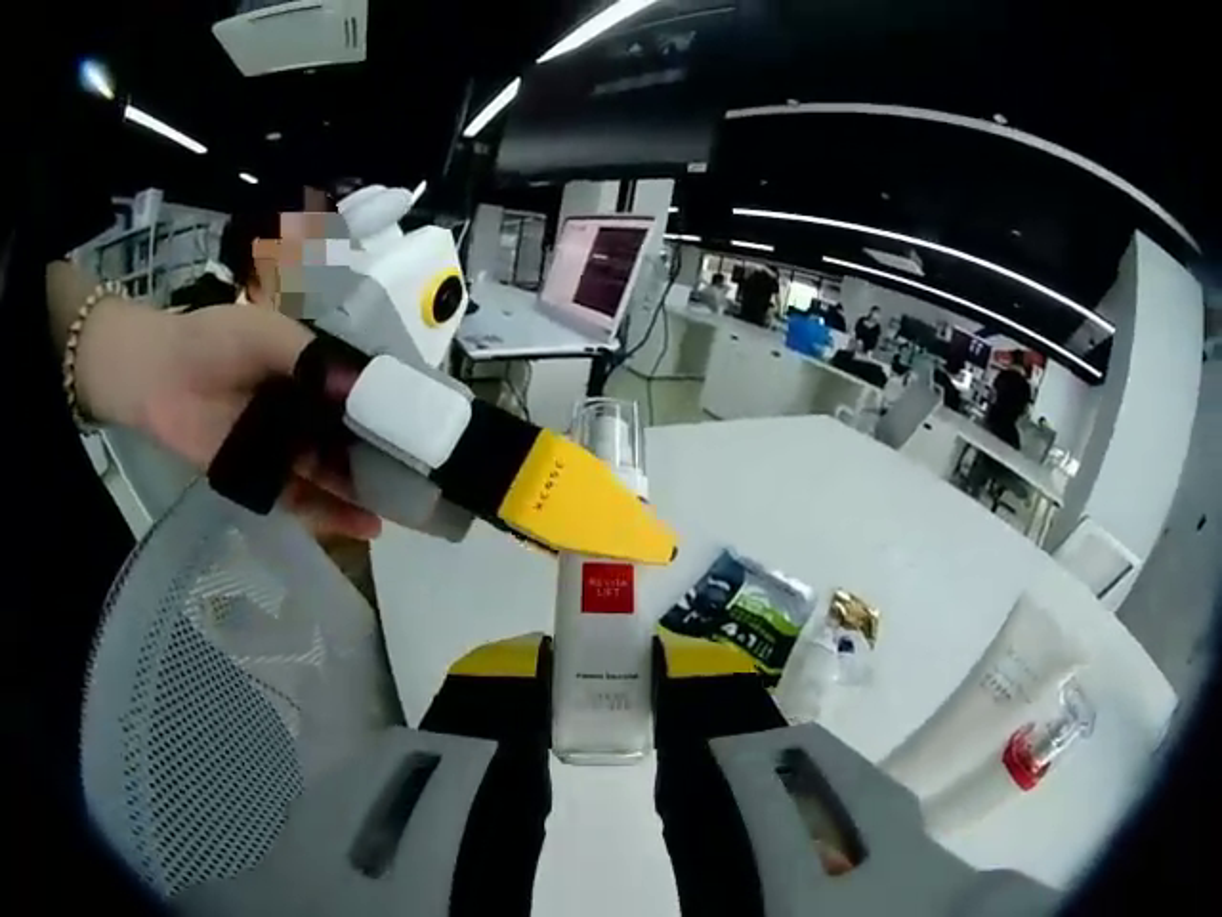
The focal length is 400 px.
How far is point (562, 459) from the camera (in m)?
0.105
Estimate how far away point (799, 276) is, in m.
4.575
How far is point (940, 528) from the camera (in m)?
0.556
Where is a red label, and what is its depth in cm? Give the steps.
Pixel: (604, 581)
Opposite edges: (583, 587), (633, 589)
Span in the image = √((633 - 583)² + (589 - 587)²) = 50 px
Actual span ≈ 1.4 cm
Depth = focal length · actual span / span in the image = 400 · 1.4 / 50 = 11.2 cm
